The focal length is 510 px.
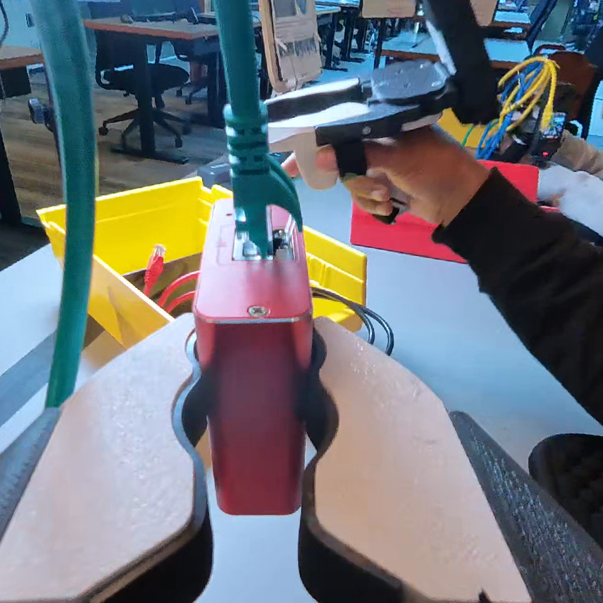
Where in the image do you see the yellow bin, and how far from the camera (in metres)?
(138, 224), 0.618 metres

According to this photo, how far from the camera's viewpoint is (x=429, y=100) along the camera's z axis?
38.2 centimetres

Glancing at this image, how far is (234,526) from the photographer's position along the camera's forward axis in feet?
1.116

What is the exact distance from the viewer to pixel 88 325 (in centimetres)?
53.1

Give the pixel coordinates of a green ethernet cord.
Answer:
(245, 146)

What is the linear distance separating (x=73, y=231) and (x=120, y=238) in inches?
21.26

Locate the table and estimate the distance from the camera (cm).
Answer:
(470, 342), 57.8 cm

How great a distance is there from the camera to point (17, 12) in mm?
5074

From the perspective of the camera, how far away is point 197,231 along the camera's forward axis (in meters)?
0.684

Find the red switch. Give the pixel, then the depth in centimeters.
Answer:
(252,381), 10.6 centimeters

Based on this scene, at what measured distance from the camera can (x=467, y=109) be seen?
40.1 centimetres

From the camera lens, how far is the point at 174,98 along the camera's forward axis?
16.431ft

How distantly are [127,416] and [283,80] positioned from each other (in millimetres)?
1105

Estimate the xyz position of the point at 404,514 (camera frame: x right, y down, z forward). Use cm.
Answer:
(1.5, 3.2, 7.3)

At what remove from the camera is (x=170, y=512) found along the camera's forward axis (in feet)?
0.228

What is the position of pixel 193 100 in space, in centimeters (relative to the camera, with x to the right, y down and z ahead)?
(-105.6, -184.4, 492.3)
